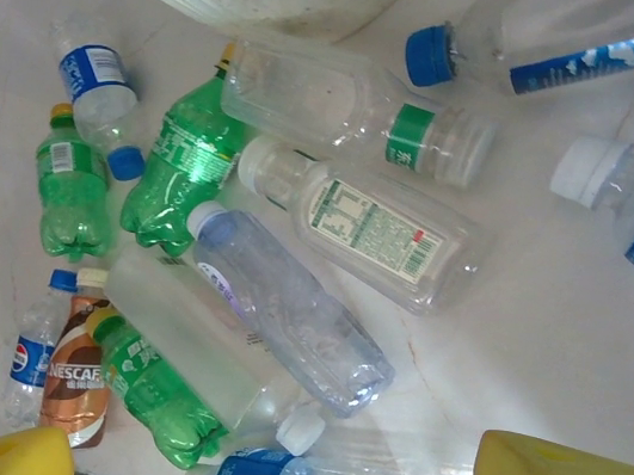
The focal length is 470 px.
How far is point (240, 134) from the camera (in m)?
0.34
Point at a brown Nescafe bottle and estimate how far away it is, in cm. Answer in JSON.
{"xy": [74, 405], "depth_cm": 40.8}
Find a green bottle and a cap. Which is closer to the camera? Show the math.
Green bottle: at (196, 147), depth ~ 33.2 cm
Cap: at (592, 159), depth ~ 20.7 cm
Depths: 20.7 < 33.2
Answer: cap
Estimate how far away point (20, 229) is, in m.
0.56
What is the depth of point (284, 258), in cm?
30.8
